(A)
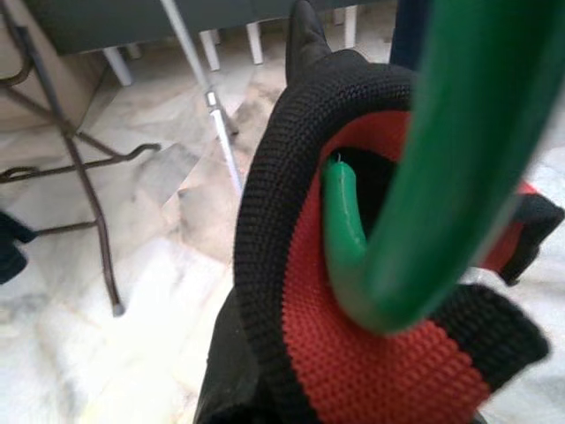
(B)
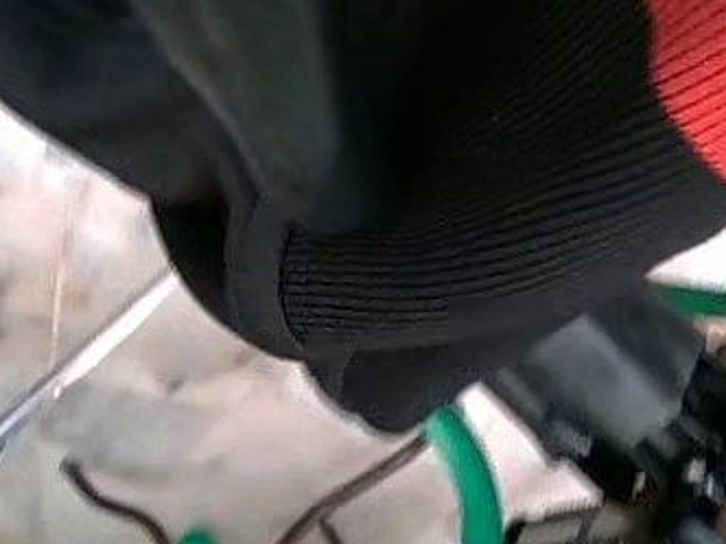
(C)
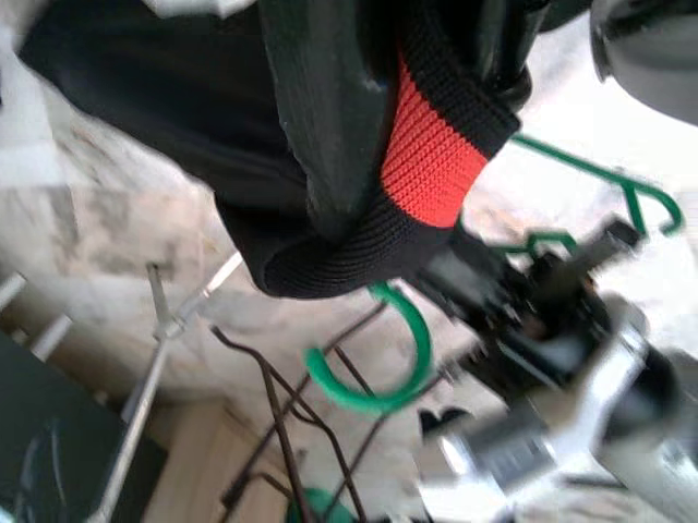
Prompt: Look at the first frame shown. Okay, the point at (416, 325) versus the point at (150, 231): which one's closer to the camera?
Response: point at (416, 325)

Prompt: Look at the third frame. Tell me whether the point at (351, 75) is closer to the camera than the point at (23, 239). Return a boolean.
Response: true

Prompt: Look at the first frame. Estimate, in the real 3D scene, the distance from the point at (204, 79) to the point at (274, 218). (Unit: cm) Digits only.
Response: 82.7

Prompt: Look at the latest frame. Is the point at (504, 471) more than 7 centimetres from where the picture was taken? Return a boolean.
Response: true

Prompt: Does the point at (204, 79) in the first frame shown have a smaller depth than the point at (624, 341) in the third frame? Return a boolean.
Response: false

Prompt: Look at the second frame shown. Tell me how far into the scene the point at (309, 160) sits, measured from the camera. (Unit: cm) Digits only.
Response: 7.7

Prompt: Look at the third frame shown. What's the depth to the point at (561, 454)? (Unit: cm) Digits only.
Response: 16.7

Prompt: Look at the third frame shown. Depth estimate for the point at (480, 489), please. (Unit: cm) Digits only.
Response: 16.6

